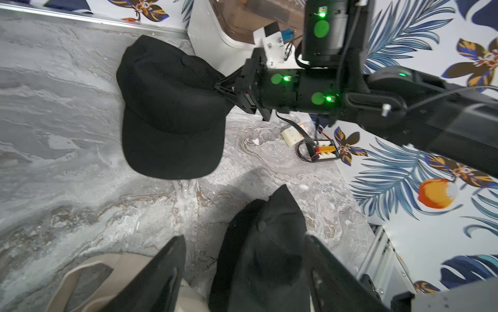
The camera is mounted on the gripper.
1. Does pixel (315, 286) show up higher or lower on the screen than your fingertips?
Lower
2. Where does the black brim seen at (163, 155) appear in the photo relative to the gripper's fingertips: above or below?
Above
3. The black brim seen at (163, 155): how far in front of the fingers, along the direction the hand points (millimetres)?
Roughly 209 mm
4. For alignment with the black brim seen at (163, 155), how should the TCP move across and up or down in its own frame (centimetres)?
Left: 14.5 cm / down: 6.3 cm
